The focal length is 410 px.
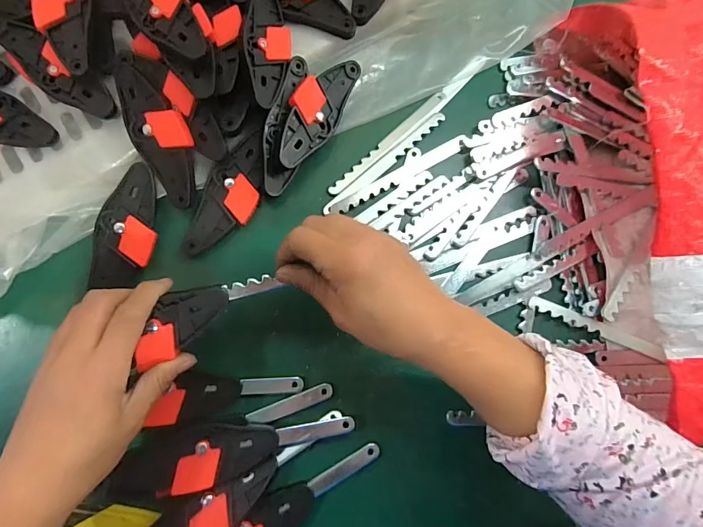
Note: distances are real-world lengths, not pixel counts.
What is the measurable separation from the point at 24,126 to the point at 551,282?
1.583ft

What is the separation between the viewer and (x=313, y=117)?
1.174 ft

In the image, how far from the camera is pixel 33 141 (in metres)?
0.332

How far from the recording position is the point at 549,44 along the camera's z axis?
392mm

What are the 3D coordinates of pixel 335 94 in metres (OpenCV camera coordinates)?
(-0.016, -0.157, 0.374)

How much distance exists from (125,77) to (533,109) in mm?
369

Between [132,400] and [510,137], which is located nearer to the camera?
[132,400]

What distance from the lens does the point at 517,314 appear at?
1.256ft

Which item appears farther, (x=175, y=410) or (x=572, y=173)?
(x=572, y=173)

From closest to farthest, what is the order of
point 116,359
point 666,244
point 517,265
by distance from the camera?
point 116,359
point 666,244
point 517,265

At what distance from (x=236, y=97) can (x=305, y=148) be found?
2.85 inches

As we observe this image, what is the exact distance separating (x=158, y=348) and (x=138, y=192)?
139mm

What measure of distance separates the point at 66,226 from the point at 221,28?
219mm

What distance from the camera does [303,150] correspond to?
0.357 meters

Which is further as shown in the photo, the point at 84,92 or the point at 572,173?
the point at 572,173

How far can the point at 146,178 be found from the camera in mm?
341

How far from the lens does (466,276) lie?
0.379 meters

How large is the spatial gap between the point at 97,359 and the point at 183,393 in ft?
0.327

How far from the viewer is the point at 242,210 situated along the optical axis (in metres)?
0.356

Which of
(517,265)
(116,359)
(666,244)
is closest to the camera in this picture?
(116,359)

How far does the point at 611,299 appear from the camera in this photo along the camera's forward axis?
378 millimetres

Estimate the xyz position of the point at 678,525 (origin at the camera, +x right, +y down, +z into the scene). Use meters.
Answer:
(0.176, 0.142, 0.242)

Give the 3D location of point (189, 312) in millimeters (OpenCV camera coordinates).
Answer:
(-120, 36, 293)
